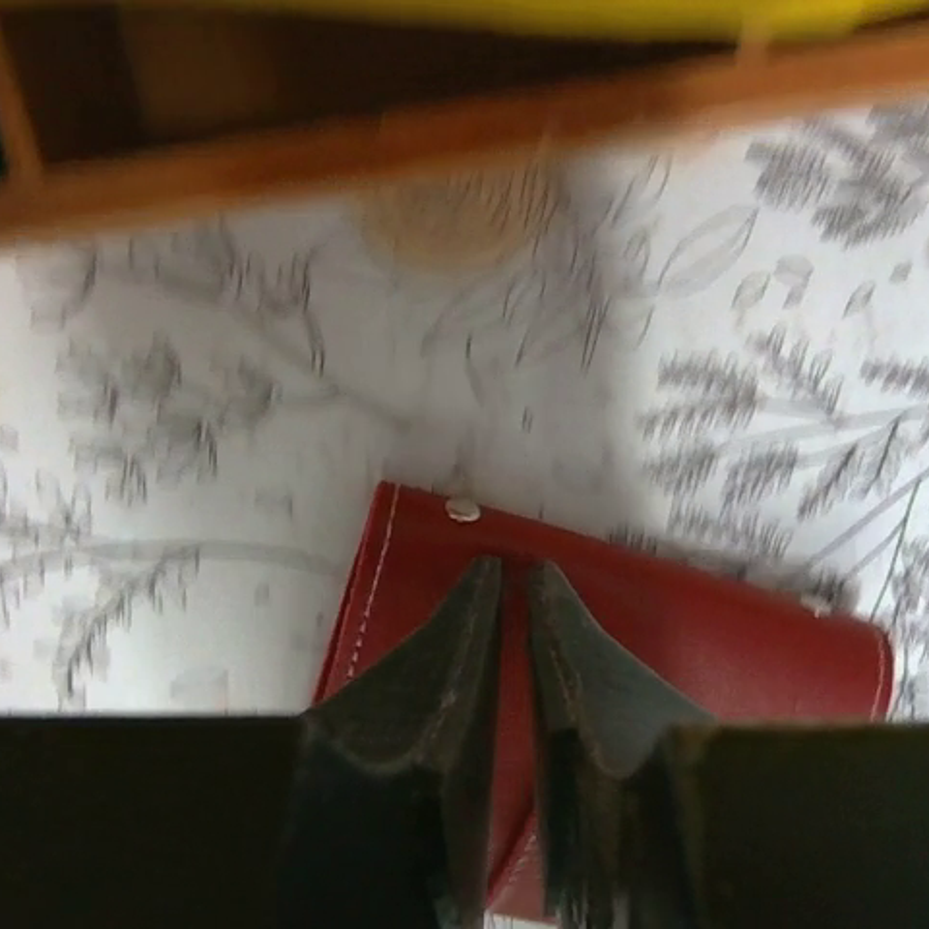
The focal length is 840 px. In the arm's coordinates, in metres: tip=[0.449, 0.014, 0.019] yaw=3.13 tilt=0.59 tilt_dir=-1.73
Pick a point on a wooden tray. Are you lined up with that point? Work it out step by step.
Wooden tray: pixel (175, 115)
Where the gripper would land: (512, 577)
Gap right in the picture ≈ -0.053 m
Gap up in the picture ≈ 0.078 m
Picture right, in the arm's axes = (cos(yaw), sin(yaw)) = (cos(3.13), sin(3.13)) = (-1.000, 0.012)
Picture up, in the arm's axes = (-sin(yaw), cos(yaw)) = (-0.012, -1.000)
Move = gap right * picture right + gap up * picture up = -0.053 * (-1.000, 0.012) + 0.078 * (-0.012, -1.000) = (0.052, -0.079) m
Goal = tip + move = (0.449, 0.014) + (0.052, -0.079) = (0.501, -0.065) m
Length of the move = sqrt(0.052^2 + (-0.079)^2) = 0.095 m
Lined up (within 0.02 m)? 0.095 >= 0.02, so no
